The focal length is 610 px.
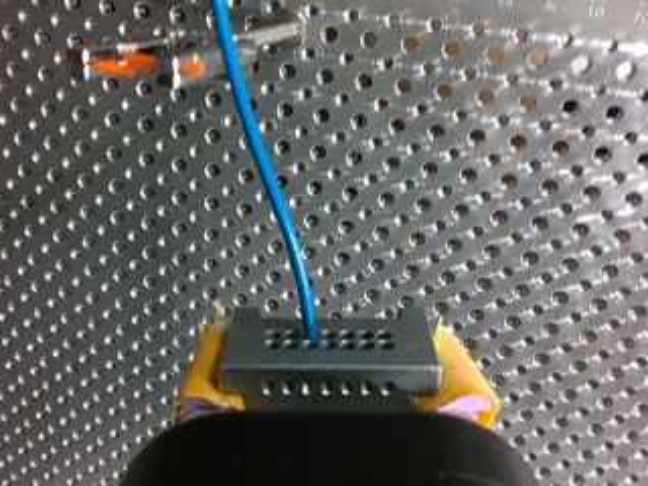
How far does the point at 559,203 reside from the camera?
31.3 centimetres

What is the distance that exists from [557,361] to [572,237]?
0.075 meters

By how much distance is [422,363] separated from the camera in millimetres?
109

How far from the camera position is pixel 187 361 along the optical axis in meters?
0.402

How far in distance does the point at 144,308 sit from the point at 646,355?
299 mm

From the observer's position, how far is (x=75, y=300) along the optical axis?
0.402 meters

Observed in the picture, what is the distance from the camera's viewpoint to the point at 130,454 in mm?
445

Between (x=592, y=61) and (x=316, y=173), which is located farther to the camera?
(x=316, y=173)

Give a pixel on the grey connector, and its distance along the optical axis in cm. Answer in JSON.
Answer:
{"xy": [331, 351], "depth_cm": 11.3}

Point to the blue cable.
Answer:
[268,171]

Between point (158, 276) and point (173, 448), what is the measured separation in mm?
314

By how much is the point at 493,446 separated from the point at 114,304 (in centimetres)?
35.5

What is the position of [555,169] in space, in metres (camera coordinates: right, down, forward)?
(0.116, -0.037, 0.307)

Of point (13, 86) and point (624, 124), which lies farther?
point (13, 86)

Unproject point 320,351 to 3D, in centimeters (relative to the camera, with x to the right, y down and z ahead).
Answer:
(-0.1, 2.0, 11.3)

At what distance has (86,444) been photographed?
1.480 feet

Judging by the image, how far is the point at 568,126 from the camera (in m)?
0.298

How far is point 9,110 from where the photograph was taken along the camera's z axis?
1.180 feet

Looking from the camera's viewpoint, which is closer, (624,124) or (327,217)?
(624,124)
